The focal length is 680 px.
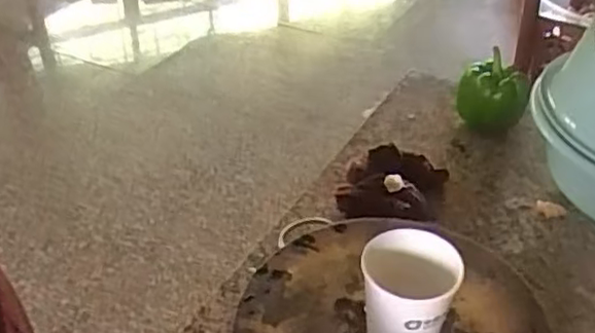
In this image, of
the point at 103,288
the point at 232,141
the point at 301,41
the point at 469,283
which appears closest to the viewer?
the point at 469,283

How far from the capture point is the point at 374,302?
483mm

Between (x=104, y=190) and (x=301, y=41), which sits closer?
(x=104, y=190)

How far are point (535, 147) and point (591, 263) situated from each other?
7.81 inches

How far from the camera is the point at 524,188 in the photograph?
2.526 ft

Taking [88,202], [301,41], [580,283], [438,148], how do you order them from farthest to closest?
[301,41] > [88,202] > [438,148] > [580,283]

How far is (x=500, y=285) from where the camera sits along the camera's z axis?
588 millimetres

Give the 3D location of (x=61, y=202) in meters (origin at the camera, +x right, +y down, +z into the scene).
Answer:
(-0.636, 0.100, 1.895)

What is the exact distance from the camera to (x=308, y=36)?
2552 mm

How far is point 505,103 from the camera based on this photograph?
2.705ft

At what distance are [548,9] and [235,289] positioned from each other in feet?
2.97

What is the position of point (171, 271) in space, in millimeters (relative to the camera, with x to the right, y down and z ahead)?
(-311, 262, 1711)

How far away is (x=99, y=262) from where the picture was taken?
171.9 cm

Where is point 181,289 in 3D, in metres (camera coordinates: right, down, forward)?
(-0.279, 0.298, 1.666)

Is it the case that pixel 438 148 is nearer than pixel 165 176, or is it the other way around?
pixel 438 148

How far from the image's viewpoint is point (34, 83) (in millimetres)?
2487

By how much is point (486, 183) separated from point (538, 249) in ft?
0.36

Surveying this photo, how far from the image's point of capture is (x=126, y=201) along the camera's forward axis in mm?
1913

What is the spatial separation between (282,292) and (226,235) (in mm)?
1232

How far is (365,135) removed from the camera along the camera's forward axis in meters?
0.83

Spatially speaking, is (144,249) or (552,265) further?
(144,249)

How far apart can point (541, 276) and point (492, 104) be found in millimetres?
246

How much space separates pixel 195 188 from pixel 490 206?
1.29 meters
